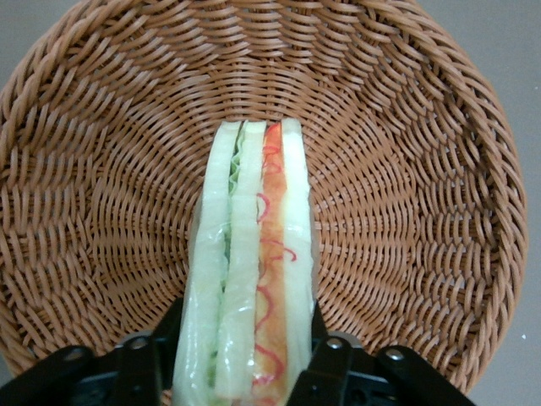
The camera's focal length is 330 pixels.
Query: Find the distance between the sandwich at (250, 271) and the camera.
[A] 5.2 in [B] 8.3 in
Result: [A]
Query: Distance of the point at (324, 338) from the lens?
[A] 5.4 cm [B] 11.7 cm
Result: [B]
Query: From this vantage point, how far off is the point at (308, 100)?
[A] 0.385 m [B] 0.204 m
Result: [B]
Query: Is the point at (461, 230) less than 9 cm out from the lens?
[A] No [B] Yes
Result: [A]
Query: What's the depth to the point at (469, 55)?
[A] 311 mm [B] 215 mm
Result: [B]
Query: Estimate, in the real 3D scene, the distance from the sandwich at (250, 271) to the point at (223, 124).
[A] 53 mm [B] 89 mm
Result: [B]
